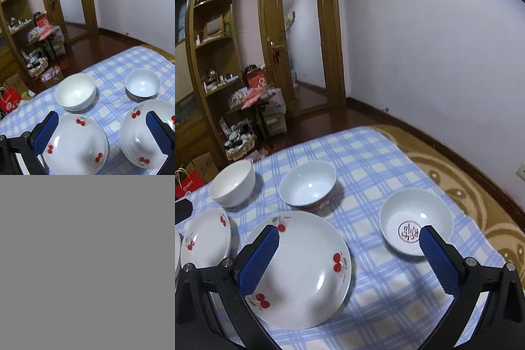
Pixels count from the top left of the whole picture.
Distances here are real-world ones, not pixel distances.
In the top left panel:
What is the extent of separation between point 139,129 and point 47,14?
6.002 ft

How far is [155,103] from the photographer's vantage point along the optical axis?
230 millimetres

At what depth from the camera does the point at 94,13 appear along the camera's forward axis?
5.369 ft

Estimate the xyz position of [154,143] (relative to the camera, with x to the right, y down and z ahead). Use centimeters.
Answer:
(16.2, 14.6, 19.1)

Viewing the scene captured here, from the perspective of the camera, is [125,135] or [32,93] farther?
[32,93]

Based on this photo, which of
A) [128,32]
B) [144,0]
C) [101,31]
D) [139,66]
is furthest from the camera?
[101,31]

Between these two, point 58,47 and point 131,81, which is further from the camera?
point 58,47

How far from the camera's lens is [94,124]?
0.852ft

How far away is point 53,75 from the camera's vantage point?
1060 mm

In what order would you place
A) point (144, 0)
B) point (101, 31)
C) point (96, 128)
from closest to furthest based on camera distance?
point (96, 128) → point (144, 0) → point (101, 31)

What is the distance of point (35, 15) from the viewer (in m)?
1.107

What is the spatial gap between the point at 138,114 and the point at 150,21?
1268mm

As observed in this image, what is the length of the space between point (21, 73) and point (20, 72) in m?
0.030

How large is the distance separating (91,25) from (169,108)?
204.6cm

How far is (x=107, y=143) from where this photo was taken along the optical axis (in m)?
0.228

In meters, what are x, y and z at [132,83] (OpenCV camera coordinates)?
(0.143, -0.011, 0.308)

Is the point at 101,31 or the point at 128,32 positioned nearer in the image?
the point at 128,32

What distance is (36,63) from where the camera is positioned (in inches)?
42.94

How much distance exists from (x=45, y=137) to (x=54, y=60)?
1.435 metres

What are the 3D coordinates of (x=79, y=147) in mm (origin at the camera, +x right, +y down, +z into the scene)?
(-28, 161, 243)

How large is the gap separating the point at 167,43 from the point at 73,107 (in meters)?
1.276

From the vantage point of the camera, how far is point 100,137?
0.242 metres

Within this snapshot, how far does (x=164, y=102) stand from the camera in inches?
8.58
